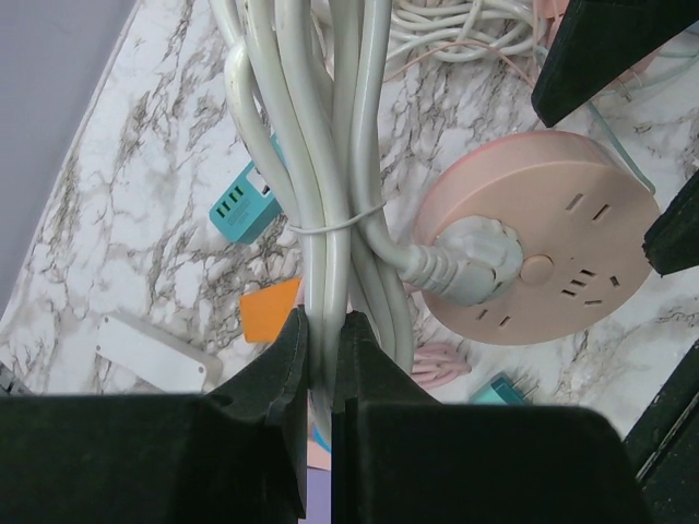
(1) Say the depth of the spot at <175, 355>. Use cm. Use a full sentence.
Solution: The distance from the camera to the spot at <175, 355> is 47.3 cm.
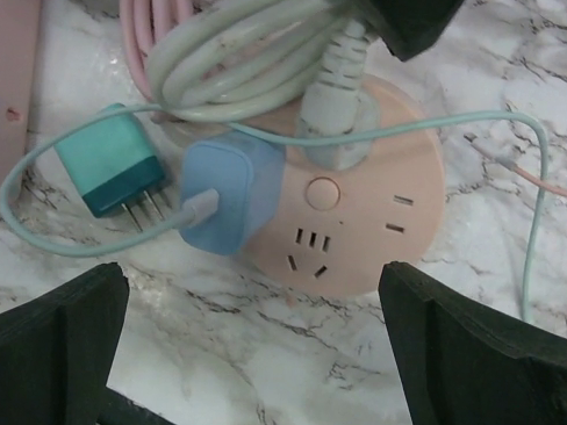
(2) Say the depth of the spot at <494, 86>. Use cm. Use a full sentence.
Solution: The distance from the camera to the spot at <494, 86> is 25.7 cm.
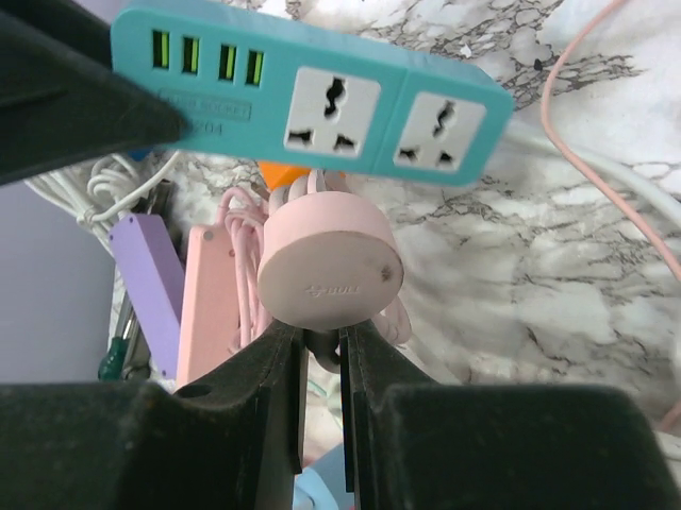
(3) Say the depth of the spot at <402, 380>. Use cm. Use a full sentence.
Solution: The distance from the camera to the spot at <402, 380> is 7.9 cm.
